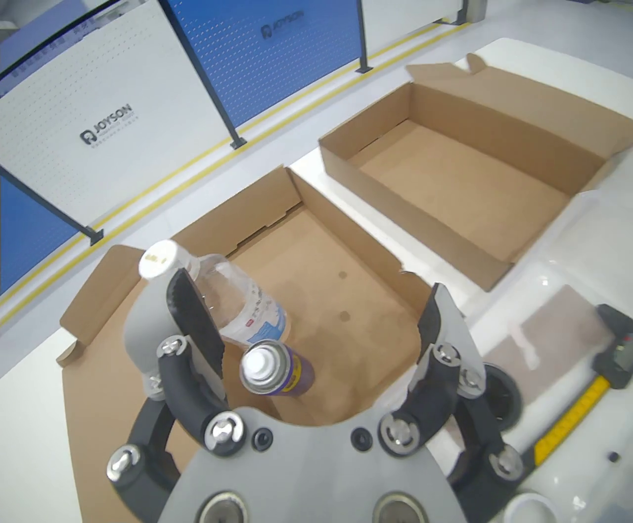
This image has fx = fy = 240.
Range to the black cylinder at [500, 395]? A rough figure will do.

172 millimetres.

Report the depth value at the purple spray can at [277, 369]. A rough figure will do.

184 millimetres.

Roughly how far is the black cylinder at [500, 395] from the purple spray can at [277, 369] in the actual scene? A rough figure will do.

172 millimetres.

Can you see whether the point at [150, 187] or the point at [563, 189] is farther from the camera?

The point at [150, 187].

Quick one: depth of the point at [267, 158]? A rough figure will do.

1915 millimetres.

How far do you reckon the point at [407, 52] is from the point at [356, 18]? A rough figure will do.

613 millimetres.

